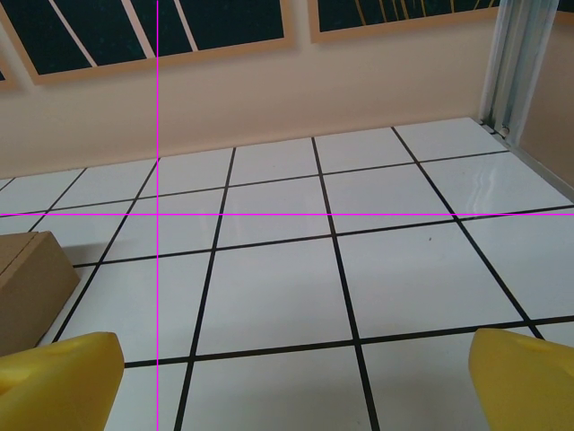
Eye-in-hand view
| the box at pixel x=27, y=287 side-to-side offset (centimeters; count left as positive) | 17.4 |
